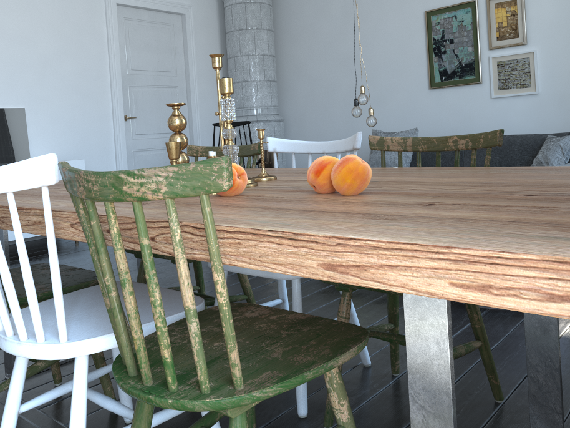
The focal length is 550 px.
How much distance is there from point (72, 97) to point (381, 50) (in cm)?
329

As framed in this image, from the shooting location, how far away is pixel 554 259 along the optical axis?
54 centimetres

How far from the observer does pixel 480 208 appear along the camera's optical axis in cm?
88

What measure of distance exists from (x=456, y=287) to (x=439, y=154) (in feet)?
4.05

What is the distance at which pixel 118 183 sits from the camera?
2.81ft

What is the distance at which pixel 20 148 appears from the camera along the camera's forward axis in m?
5.06

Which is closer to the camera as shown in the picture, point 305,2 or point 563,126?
point 563,126

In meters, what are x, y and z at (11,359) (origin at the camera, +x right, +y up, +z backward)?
(-1.01, -0.53, -2.14)

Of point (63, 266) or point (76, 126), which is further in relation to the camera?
point (76, 126)

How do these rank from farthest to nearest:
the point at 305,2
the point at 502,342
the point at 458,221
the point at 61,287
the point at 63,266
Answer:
the point at 305,2, the point at 502,342, the point at 63,266, the point at 61,287, the point at 458,221

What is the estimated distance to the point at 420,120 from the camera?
573 cm

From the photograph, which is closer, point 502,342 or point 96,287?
point 96,287

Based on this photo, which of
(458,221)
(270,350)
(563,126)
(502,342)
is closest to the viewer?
(458,221)

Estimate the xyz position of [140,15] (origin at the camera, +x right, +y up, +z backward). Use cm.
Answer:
(-163, 222, -598)

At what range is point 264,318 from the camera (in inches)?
50.0

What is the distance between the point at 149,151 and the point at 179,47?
51.9 inches

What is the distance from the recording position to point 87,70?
5.53 m

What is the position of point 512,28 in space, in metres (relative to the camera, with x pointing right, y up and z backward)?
(2.14, 1.73, -4.94)

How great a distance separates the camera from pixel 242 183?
1297mm

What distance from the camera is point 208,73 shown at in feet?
22.0

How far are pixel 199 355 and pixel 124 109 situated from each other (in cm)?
545

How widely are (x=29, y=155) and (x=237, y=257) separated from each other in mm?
4897
